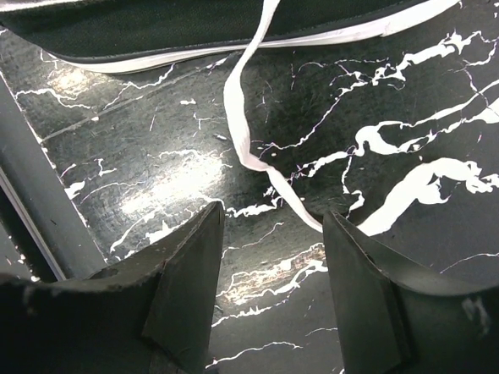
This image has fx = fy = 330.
Distance of the shoe at column 119, row 19 from the gripper fingertips?
10.7 cm
